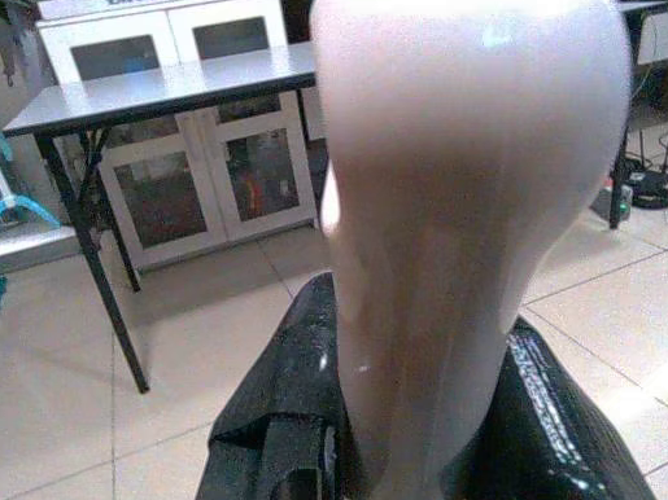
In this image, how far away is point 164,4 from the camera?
1435 mm

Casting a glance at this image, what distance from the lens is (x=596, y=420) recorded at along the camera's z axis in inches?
2.41

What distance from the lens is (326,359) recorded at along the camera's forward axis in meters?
0.06

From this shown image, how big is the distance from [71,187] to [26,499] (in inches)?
23.14

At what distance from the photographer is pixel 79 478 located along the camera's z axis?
1.01 metres

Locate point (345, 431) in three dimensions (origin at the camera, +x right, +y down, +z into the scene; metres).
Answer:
(0.001, 0.023, 0.065)

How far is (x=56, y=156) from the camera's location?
3.254 ft

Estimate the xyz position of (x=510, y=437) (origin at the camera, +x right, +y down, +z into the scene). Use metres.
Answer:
(0.021, 0.022, 0.062)

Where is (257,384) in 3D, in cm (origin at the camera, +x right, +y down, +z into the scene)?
(-1.0, 1.7, 6.7)

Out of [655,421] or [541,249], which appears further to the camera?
[655,421]

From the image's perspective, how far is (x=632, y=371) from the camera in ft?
3.38

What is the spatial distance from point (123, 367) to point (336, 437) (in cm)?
136.5

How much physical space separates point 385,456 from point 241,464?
0.67 inches

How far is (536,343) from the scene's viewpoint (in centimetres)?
6.9

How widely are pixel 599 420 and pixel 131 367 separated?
121.9cm

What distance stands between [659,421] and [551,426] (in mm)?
1073

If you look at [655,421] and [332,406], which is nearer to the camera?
[332,406]

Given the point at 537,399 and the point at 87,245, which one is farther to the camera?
the point at 87,245

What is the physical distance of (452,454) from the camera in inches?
2.46

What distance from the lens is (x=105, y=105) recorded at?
1.04 meters

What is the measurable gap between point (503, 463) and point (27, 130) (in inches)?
42.59
